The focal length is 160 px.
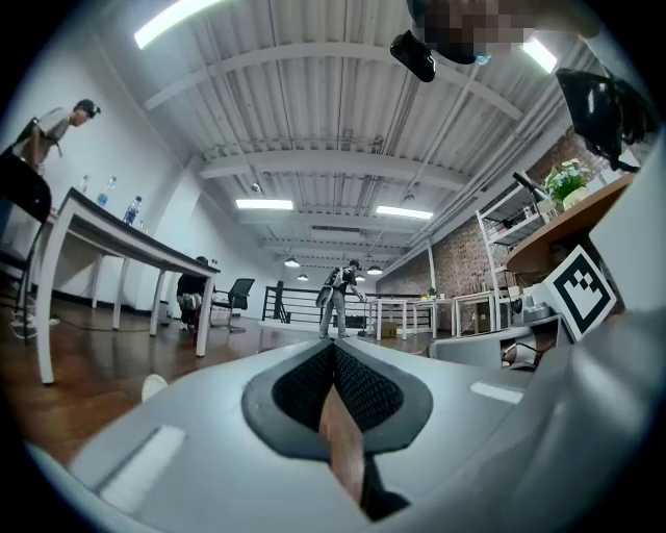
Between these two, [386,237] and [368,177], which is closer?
[368,177]

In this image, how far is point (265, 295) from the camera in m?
3.75

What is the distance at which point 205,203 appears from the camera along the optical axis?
275.9 centimetres

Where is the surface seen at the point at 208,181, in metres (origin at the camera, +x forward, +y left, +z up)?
(2.594, 2.598, 1.719)

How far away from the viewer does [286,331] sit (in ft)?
9.86

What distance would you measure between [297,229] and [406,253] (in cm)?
399.7

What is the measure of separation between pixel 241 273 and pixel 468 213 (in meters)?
6.26

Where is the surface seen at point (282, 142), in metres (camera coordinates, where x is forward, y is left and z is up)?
(2.127, 0.797, 1.974)

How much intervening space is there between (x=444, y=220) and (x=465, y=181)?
115.8cm

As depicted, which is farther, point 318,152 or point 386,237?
point 386,237

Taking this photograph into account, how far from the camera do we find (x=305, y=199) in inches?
140.57

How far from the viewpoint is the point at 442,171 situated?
2.20 meters

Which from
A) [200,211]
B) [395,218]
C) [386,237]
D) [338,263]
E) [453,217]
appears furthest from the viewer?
[338,263]

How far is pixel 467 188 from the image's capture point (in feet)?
7.04

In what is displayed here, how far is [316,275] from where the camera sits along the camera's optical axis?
20.274 feet

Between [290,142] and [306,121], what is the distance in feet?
1.52

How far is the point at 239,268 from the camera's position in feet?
14.61

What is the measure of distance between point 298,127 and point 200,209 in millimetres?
2558

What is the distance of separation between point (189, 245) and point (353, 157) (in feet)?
11.36

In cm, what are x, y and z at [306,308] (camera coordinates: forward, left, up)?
(557.1, 91.4, -169.1)

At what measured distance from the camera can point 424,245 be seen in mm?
4343

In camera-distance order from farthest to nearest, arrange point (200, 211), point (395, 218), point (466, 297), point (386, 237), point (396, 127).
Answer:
1. point (386, 237)
2. point (395, 218)
3. point (200, 211)
4. point (466, 297)
5. point (396, 127)

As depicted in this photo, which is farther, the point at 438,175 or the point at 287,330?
the point at 287,330
